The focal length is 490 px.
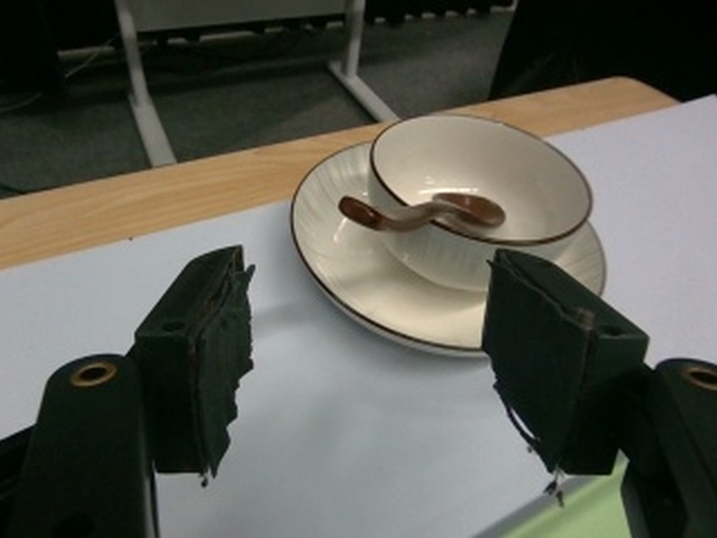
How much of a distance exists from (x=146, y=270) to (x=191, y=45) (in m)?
1.918

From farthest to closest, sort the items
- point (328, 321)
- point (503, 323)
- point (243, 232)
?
1. point (243, 232)
2. point (328, 321)
3. point (503, 323)

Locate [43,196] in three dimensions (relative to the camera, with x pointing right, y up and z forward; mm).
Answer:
(-230, 53, 336)

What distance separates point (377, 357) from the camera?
0.831ft

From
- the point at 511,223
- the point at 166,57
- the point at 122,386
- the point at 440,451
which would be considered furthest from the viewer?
the point at 166,57

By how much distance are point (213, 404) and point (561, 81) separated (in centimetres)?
155.1

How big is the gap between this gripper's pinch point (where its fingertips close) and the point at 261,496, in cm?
13.0

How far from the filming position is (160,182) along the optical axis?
363 millimetres

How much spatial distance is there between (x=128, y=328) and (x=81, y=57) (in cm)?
183.9

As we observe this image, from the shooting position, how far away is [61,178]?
124.9cm

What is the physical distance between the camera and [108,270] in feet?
0.889

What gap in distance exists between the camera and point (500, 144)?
29.5cm

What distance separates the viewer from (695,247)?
1.162 feet

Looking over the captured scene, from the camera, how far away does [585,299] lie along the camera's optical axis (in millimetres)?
85

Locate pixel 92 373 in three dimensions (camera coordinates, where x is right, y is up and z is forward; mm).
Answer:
(-39, -15, 67)

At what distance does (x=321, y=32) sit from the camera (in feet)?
6.921

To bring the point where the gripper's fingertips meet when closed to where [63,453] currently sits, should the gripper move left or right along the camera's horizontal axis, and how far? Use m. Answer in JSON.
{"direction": "left", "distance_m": 0.035}

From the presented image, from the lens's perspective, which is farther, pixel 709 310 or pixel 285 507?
pixel 709 310

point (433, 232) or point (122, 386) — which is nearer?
point (122, 386)

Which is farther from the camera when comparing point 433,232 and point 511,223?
point 511,223

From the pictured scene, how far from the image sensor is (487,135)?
29.7cm

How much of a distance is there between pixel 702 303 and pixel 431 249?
0.647 feet

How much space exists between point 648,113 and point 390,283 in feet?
1.244

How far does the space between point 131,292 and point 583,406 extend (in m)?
0.246

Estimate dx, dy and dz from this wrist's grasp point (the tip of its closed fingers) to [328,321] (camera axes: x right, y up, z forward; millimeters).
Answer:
(-19, -22, 153)

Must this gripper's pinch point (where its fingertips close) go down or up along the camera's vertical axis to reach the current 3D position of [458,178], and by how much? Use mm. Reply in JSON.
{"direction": "up", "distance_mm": 62}

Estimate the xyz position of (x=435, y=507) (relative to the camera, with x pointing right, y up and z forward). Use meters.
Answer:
(0.032, -0.100, 0.206)
